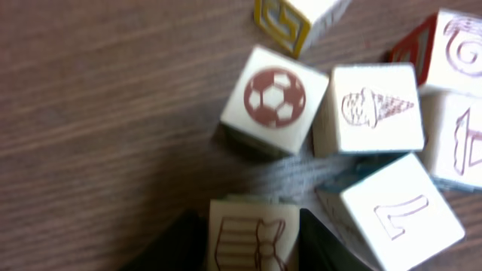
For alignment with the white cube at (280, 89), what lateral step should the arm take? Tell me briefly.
Something like 0.6 inches to the right.

